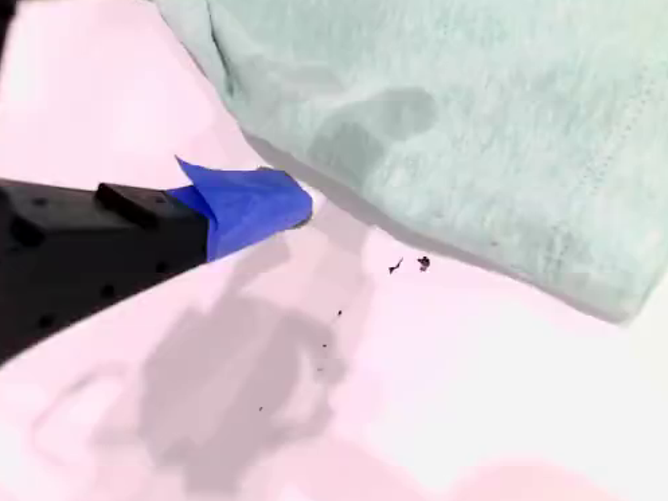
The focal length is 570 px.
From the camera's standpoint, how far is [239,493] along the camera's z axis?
0.123 metres

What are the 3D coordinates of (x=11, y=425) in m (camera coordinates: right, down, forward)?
(-0.079, 0.047, 0.153)

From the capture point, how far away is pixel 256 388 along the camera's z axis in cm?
12.7

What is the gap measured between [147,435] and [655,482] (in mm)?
101

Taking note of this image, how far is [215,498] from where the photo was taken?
125 millimetres

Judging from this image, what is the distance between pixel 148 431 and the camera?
0.136m

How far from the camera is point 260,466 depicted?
0.123 meters

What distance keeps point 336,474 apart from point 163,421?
4.3 centimetres

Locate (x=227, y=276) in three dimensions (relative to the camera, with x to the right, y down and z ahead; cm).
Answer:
(-2.5, 0.6, 13.6)

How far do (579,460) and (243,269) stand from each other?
3.10 inches

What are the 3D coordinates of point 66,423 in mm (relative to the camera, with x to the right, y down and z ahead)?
(-63, 45, 146)

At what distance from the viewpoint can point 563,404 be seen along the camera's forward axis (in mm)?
102

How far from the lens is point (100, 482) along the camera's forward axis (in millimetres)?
138

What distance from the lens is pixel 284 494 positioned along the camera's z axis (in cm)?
11.9

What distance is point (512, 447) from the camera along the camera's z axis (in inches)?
4.08
